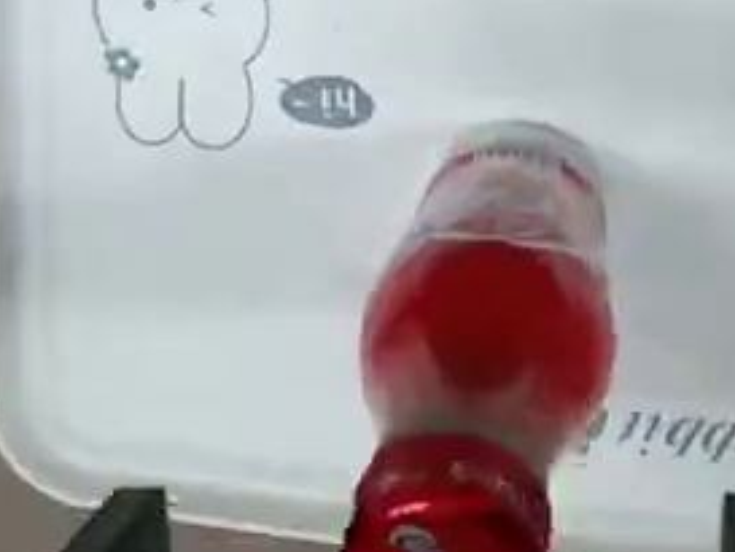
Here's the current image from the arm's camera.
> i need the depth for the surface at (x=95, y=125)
Roughly 330 millimeters
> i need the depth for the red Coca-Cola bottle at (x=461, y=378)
Roughly 169 millimeters
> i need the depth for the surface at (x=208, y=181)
Roughly 329 millimeters
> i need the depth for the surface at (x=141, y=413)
Roughly 361 millimeters
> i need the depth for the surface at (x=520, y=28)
Roughly 293 millimeters
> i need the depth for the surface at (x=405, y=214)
Roughly 319 millimeters
